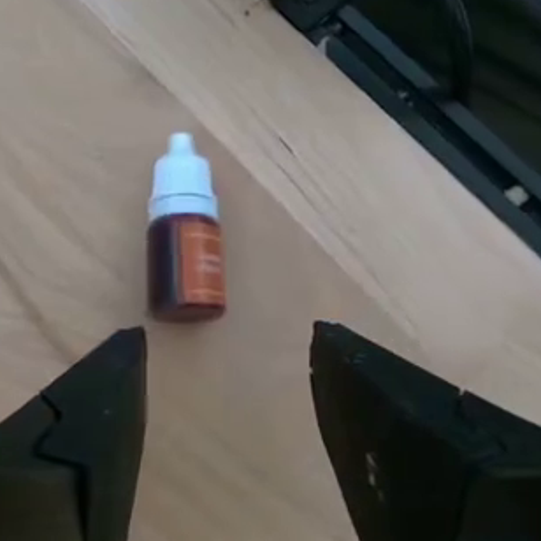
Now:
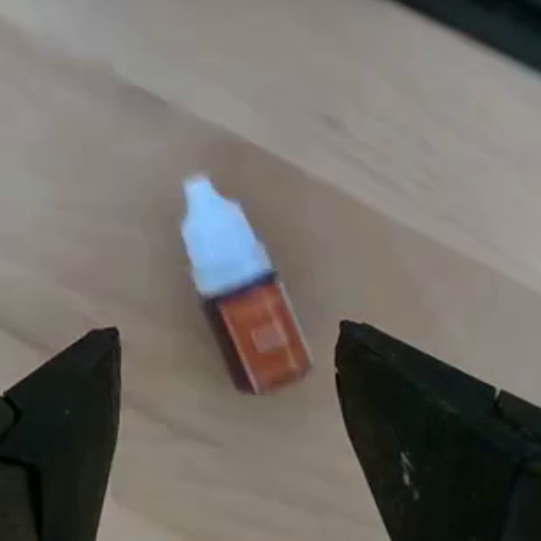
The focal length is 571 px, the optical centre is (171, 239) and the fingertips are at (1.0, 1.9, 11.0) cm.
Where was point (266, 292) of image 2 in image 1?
[212, 230]
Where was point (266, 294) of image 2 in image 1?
[212, 231]
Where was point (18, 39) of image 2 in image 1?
[68, 3]
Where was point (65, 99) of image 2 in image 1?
[85, 55]
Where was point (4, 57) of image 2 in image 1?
[52, 10]
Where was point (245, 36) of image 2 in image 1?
[242, 67]
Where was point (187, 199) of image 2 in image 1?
[168, 143]
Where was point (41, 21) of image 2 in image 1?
out of view
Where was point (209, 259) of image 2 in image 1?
[171, 189]
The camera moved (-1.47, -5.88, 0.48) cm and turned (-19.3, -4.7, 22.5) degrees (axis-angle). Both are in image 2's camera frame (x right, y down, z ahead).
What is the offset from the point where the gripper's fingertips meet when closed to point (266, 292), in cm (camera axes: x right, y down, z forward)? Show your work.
In image 1: (212, 230)
Lens distortion: small
With the camera's turn undone = (212, 230) rotated by (19.3, 4.7, -22.5) degrees = (216, 7)
Parallax in y = 7 − 292 = -285 px
Pixels from centre = 7 − 239 = -232 px
Depth = (focal length × move down − pixels from centre × move ahead) / parallax = (571 × (-5.88) − (-232) × 0.48) / (-285) = (-3357.48 − (-111.36)) / (-285) = -3246.12 / (-285) = 11.4 cm
Right of the camera = (x − centre x) × depth / focal length = (266 − 171) × 11.4 / 571 = 1.9 cm
Down from the camera = (y − centre y) × depth / focal length = (292 − 239) × 11.4 / 571 = 1.1 cm
From the fingertips = (right, down, depth) − fingertips = (1.9, 1.1, 11.4) − (1.0, 1.9, 11.0) = (0.9, -0.8, 0.4) cm
Between the fingers? maybe
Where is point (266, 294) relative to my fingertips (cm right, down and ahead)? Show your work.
In image 1: (212, 231)
Lens distortion: small
With the camera's turn undone = (212, 231) rotated by (19.3, 4.7, -22.5) degrees = (217, 8)
Parallax in y = 8 − 294 = -286 px
Pixels from centre = 8 − 239 = -231 px
Depth = (focal length × move down − pixels from centre × move ahead) / parallax = (571 × (-5.88) − (-231) × 0.48) / (-286) = (-3357.48 − (-110.88)) / (-286) = -3246.6 / (-286) = 11.4 cm
Right of the camera = (x − centre x) × depth / focal length = (266 − 171) × 11.4 / 571 = 1.9 cm
Down from the camera = (y − centre y) × depth / focal length = (294 − 239) × 11.4 / 571 = 1.1 cm
From the fingertips = (right, down, depth) − fingertips = (1.9, 1.1, 11.4) − (1.0, 1.9, 11.0) = (0.9, -0.8, 0.4) cm
Between the fingers? maybe
